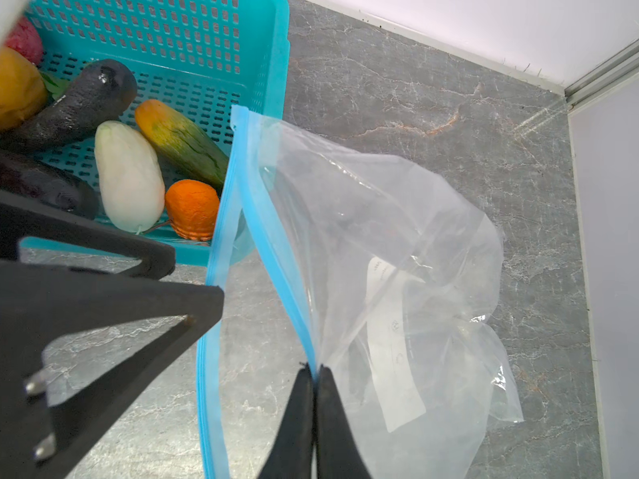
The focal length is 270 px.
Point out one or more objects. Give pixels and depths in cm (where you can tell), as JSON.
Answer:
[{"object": "teal perforated basket", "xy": [191, 37], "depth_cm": 28.6}, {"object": "clear crinkly plastic bag", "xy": [402, 216]}]

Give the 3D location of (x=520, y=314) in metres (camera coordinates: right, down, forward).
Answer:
(0.268, 0.094, 0.370)

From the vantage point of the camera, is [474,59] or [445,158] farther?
[474,59]

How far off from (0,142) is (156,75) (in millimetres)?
162

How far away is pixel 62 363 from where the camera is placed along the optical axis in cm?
24.4

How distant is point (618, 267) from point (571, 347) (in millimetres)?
135

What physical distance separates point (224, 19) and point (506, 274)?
1.487 ft

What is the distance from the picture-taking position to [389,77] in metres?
0.397

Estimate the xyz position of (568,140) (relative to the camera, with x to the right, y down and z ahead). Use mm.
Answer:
(422, -159, 462)

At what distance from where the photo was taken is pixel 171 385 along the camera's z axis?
261mm

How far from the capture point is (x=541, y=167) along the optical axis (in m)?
0.434

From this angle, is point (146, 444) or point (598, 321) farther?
point (598, 321)

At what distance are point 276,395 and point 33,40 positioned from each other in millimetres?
424

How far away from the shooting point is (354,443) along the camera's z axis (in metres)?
0.064

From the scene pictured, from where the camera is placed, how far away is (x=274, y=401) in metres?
0.279

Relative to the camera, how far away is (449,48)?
17.47 inches

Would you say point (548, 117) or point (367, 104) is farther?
point (548, 117)

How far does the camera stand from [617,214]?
1.353 ft
